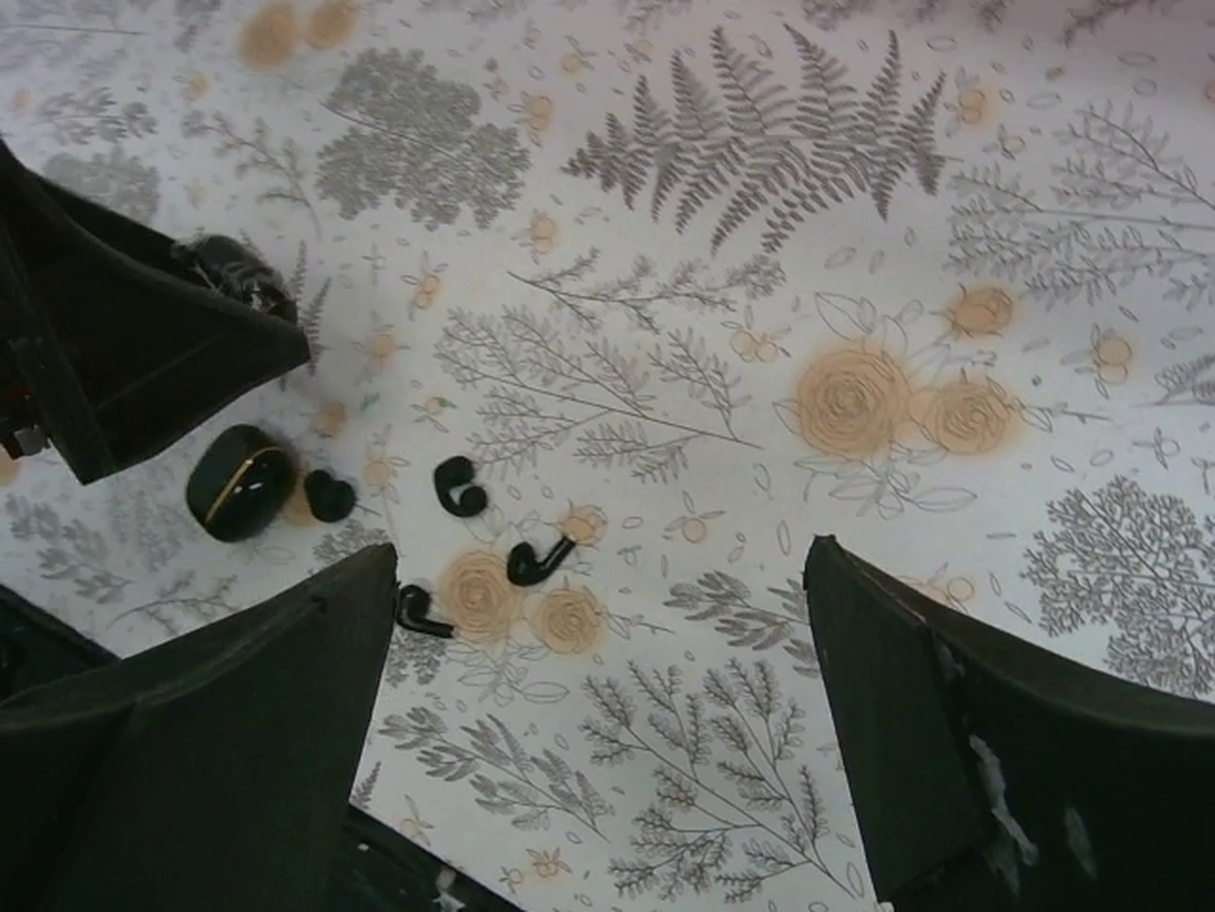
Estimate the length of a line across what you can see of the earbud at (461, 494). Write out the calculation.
Actual size ≈ 2.6 cm
Edges: (446, 460), (471, 516)
Size in the image = √((471 - 446)² + (516 - 460)²) = 61 px
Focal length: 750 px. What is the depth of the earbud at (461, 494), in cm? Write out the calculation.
Depth = focal length · actual size / size in the image = 750 · 2.6 / 61 = 32.0 cm
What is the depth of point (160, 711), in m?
0.071
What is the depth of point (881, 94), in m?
0.293
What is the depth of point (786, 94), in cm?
30.6
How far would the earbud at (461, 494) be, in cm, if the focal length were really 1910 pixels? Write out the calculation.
Depth = focal length · actual size / size in the image = 1910 · 2.6 / 61 = 81.4 cm
